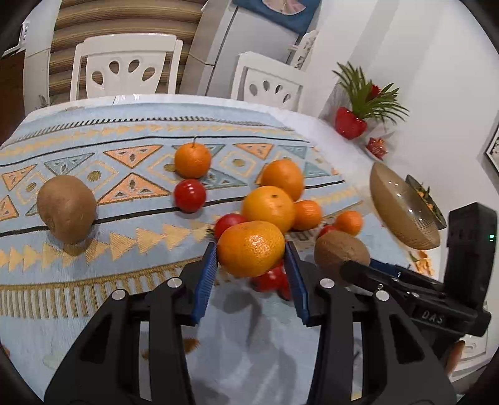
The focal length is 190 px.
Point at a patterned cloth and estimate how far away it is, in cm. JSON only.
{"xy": [252, 352], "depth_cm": 11.8}
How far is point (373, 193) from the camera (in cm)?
35.5
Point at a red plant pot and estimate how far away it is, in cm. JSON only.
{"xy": [349, 125], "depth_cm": 69.8}
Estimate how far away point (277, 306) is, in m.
0.154
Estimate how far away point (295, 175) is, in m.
0.224
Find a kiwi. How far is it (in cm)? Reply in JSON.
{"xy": [336, 248], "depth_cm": 15.7}
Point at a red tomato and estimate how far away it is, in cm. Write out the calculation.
Position in the image: (189, 193)
Endpoints: (189, 179), (189, 212)
Size in pixels = 212 − 179 = 33 px
True size ≈ 3.3 cm
Distance = focal length × true size ÷ size in pixels = 190 × 3.3 ÷ 33 = 19.0 cm
